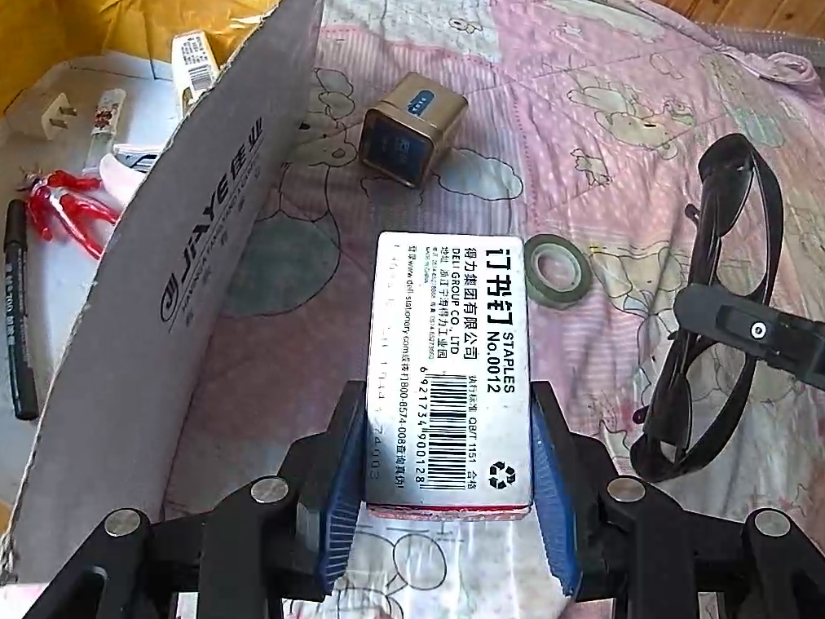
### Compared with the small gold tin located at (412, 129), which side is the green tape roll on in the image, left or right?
Right

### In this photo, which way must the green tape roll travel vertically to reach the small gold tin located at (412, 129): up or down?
Up

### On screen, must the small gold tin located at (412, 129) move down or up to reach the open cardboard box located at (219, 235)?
Down

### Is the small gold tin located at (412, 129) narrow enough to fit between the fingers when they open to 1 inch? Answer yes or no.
No

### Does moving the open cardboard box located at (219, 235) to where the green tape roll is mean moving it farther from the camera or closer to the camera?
Farther

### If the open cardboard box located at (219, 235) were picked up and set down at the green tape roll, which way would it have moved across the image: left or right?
Right

